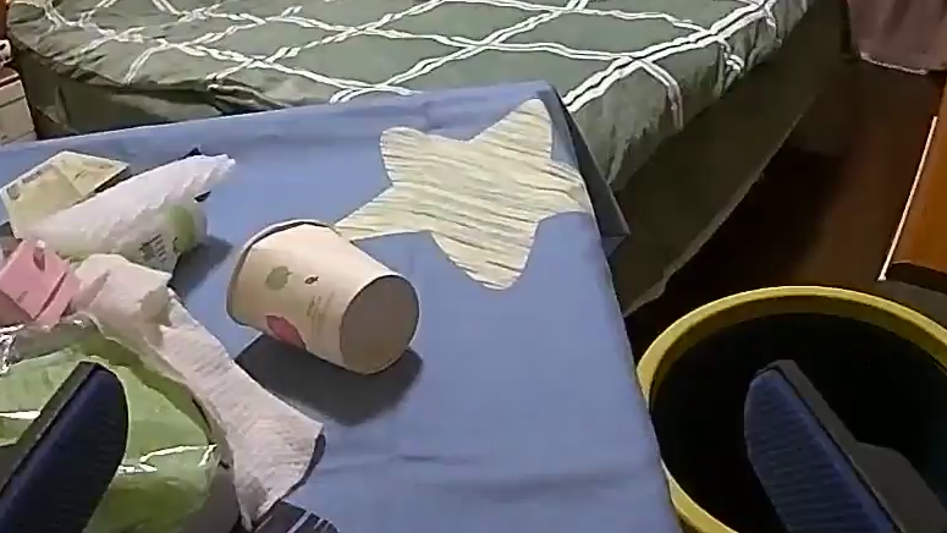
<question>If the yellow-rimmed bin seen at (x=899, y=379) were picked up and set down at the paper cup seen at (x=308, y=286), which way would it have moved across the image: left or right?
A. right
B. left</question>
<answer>B</answer>
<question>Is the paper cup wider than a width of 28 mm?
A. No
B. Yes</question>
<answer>B</answer>
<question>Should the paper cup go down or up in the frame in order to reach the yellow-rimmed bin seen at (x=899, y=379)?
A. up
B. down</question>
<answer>B</answer>
